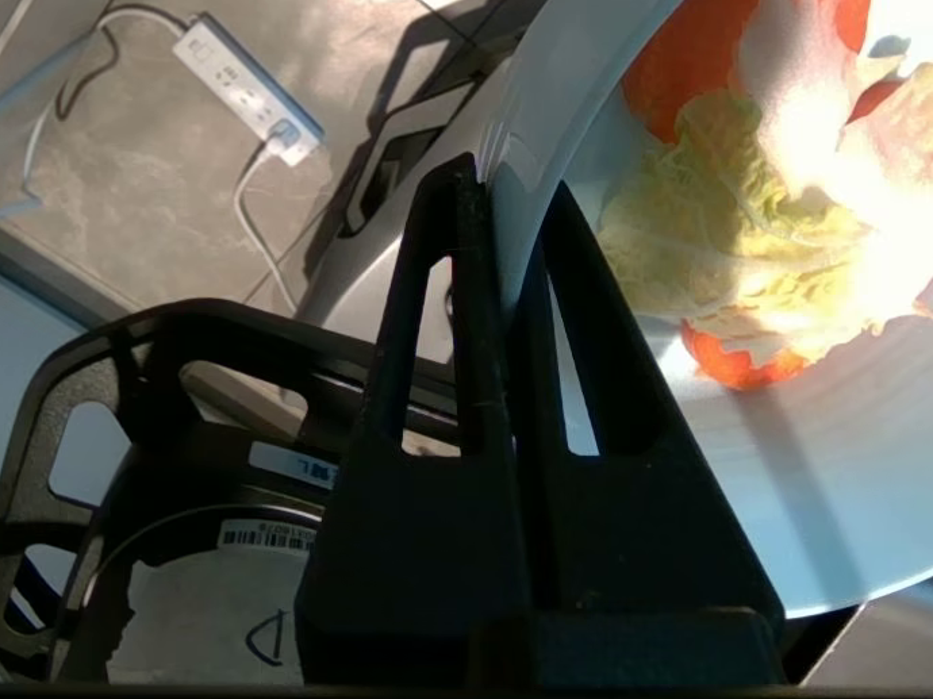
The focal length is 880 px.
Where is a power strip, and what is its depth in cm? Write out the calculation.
Location: (212, 54)
Edge pixels: (188, 29), (310, 152)
Size in pixels = √((310 - 188)² + (152 - 29)²) = 173 px
Actual size ≈ 20.9 cm
Distance from the camera = focal length × actual size / size in pixels = 880 × 20.9 / 173 = 106.3 cm
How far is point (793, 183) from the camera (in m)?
0.188
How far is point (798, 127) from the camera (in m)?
0.185
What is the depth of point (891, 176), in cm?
19.9
